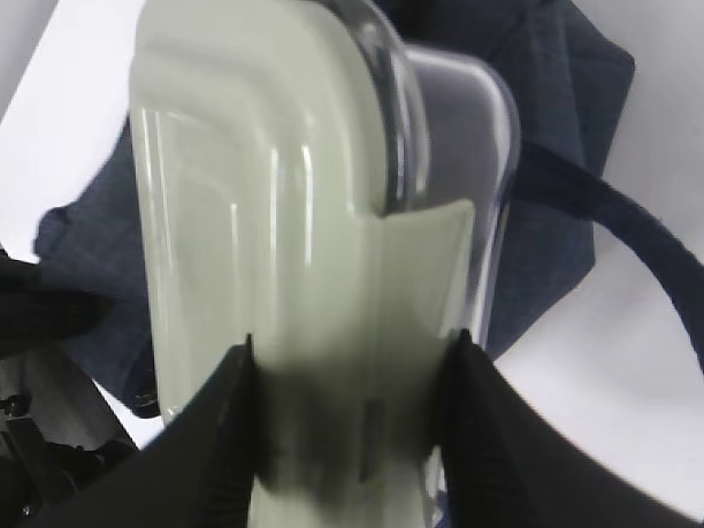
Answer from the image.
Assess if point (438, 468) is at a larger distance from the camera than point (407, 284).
Yes.
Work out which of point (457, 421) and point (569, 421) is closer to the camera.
Point (457, 421).
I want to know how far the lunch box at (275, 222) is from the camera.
3.6 inches.
